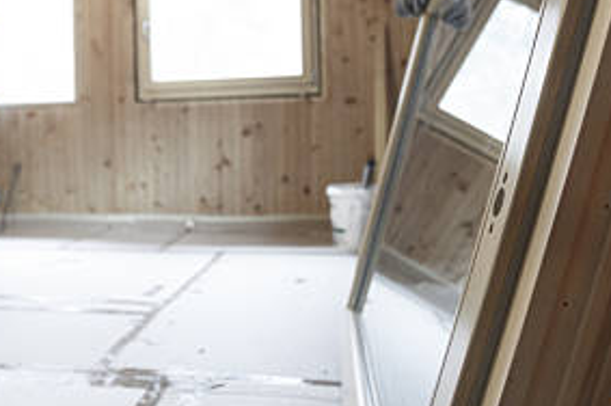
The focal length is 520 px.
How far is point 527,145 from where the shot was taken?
0.44 m

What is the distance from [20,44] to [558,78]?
13.6ft

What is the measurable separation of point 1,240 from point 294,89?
84.2 inches

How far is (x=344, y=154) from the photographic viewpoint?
11.9ft

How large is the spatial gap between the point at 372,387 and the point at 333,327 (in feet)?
1.63

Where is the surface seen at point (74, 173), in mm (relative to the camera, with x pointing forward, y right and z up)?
(3681, -1736, 222)

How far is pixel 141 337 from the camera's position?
57.1 inches

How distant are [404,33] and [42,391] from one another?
3127 millimetres

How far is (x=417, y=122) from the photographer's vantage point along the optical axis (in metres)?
1.57

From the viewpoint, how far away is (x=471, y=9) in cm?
134

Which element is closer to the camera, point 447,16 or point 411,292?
point 447,16

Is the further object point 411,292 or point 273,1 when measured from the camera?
point 273,1

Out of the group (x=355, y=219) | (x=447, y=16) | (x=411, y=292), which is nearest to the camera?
(x=447, y=16)

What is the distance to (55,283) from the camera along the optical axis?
1997 millimetres

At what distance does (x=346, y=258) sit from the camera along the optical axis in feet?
8.48

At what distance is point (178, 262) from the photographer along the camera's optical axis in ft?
8.01

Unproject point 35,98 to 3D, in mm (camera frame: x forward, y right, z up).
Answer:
(3665, -2049, 794)

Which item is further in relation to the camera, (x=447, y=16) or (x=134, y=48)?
(x=134, y=48)

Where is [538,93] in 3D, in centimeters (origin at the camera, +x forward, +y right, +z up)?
(44, 18, 9)

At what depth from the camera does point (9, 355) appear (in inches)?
50.7

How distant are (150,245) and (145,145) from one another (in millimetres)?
1073

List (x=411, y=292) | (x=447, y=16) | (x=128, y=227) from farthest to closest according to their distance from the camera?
1. (x=128, y=227)
2. (x=411, y=292)
3. (x=447, y=16)

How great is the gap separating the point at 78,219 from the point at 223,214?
3.56 feet
